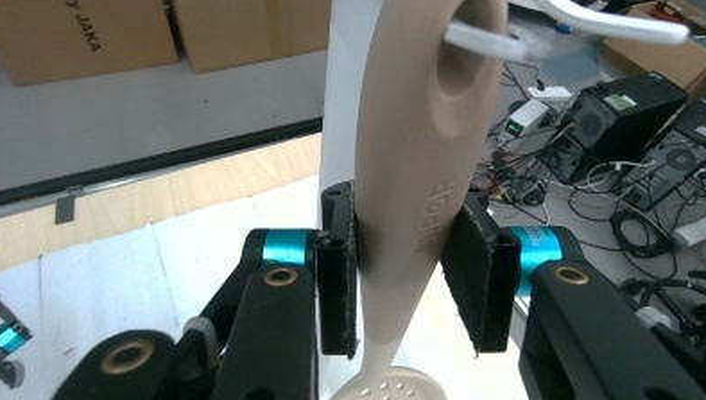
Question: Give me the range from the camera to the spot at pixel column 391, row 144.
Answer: 7.5 cm

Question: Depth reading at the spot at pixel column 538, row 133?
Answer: 155.0 cm

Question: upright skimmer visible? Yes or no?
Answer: yes

